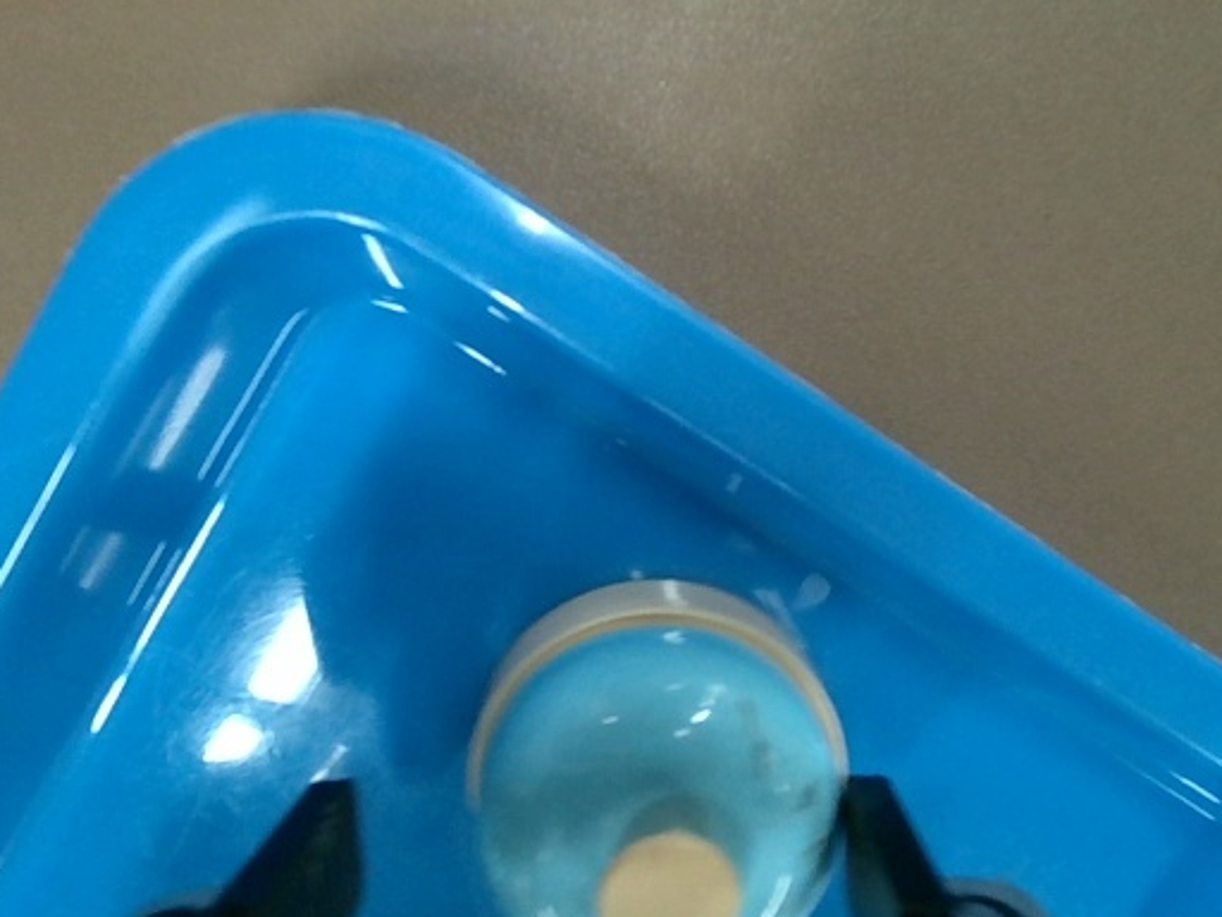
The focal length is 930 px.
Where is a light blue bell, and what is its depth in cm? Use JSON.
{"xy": [659, 786], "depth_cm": 13.2}
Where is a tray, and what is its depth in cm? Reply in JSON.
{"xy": [249, 366], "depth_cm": 14.4}
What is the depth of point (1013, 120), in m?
0.154
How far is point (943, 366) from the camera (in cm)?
16.2
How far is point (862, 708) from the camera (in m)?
0.169
